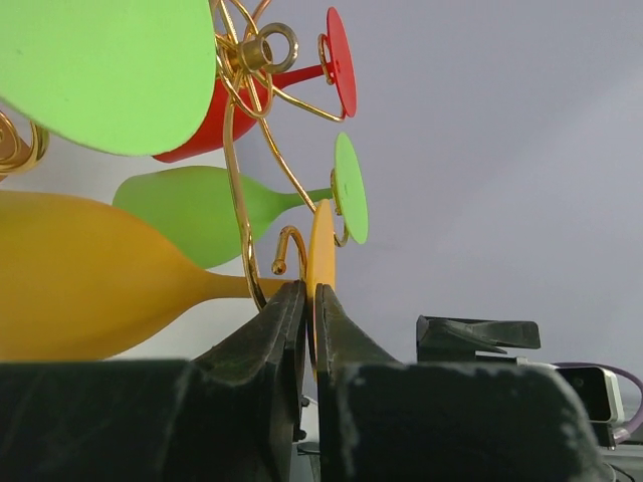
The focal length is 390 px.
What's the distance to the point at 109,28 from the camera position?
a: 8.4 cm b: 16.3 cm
a
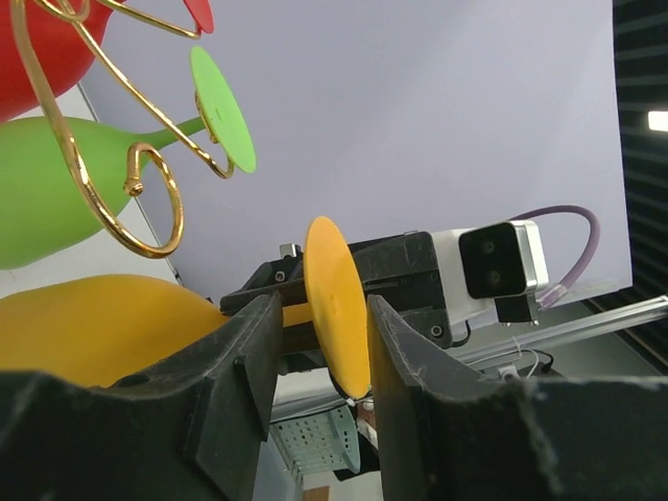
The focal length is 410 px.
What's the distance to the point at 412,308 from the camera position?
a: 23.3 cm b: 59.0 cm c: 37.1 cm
a
